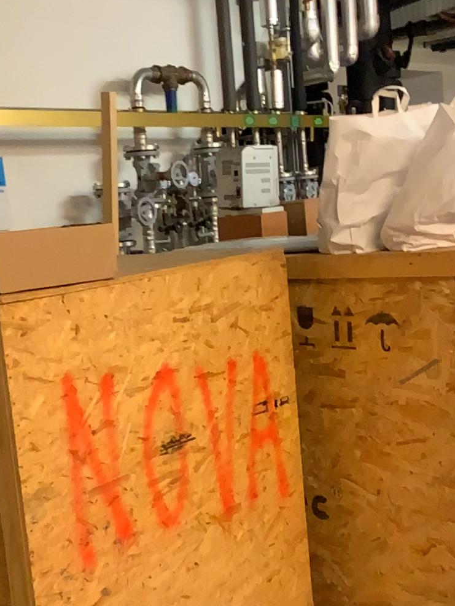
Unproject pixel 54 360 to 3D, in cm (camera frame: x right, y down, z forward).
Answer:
(-35, 12, 197)

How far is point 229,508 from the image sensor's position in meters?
2.50

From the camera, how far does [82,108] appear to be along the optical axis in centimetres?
432

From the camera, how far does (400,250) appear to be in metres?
2.63

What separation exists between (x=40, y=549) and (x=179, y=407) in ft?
1.71

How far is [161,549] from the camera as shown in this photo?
2.27m

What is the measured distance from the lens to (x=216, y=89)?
4.88 m

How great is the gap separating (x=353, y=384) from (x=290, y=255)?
1.35 ft

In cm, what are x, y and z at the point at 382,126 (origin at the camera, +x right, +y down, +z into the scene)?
(41, -47, 264)

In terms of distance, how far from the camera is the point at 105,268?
2117mm

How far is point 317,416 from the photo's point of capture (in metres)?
2.85

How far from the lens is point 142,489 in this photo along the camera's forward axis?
2.21m

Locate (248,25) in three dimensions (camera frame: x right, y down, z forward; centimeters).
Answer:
(10, -138, 495)

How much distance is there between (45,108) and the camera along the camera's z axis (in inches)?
164
